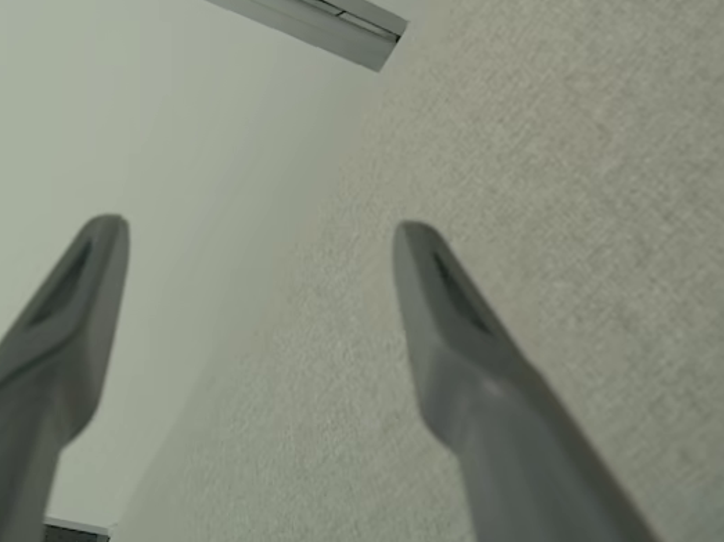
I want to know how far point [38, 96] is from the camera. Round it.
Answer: 27 inches
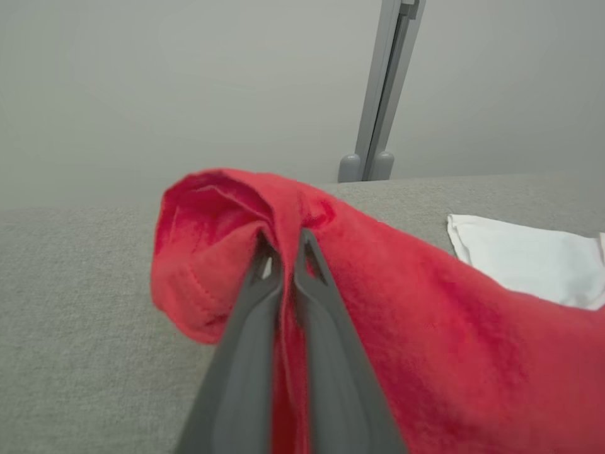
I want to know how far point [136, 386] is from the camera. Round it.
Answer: 6 inches
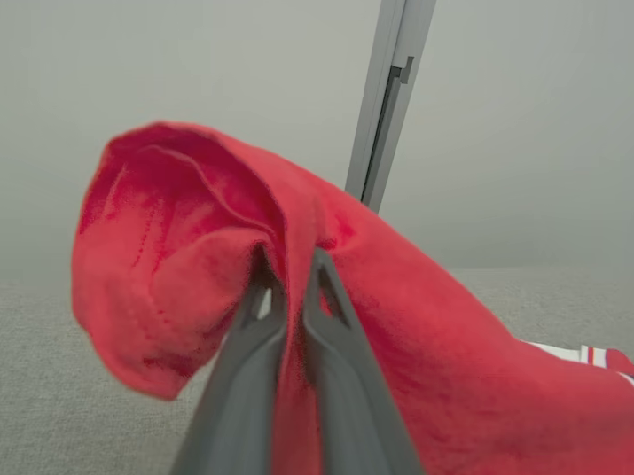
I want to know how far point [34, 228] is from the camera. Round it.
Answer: 23 inches
